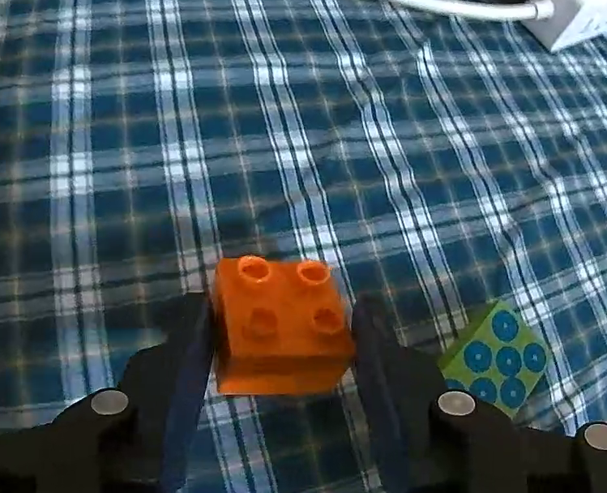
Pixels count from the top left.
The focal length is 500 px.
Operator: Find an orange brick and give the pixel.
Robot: 281,330
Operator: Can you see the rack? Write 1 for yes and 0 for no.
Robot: 0
